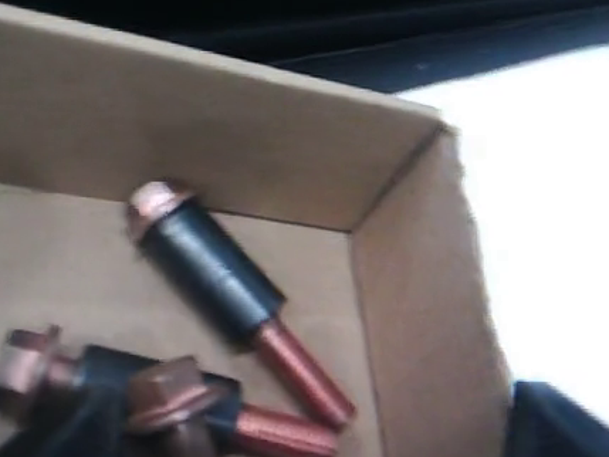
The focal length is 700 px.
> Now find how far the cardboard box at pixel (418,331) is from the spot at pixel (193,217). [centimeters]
5.9 centimeters
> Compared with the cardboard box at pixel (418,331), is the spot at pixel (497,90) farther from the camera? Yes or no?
Yes
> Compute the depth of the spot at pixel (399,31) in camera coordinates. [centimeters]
28.5 centimeters
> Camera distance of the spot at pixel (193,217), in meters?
0.165 meters
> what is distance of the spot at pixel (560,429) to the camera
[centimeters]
9.3 centimeters
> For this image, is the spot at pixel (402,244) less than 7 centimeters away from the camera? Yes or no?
No
